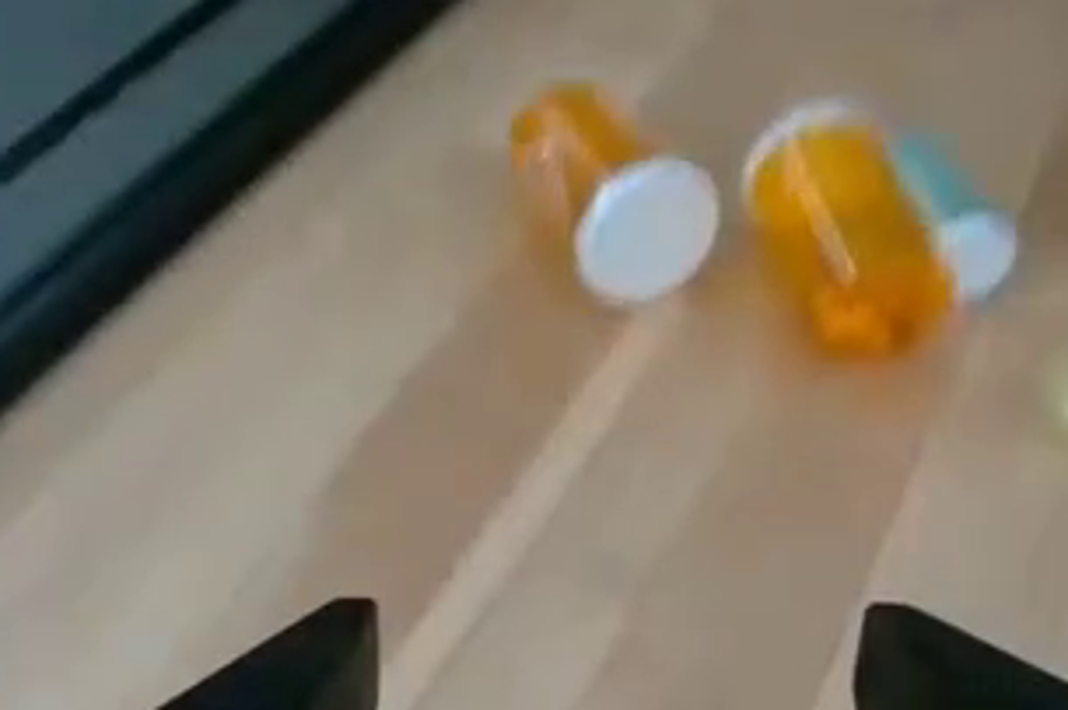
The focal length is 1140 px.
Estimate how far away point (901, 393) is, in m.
0.325
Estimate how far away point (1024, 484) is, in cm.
30.3
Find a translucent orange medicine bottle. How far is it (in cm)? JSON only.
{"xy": [856, 264], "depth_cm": 32.1}
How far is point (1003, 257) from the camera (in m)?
0.338
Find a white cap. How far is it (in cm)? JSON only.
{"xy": [646, 229], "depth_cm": 33.5}
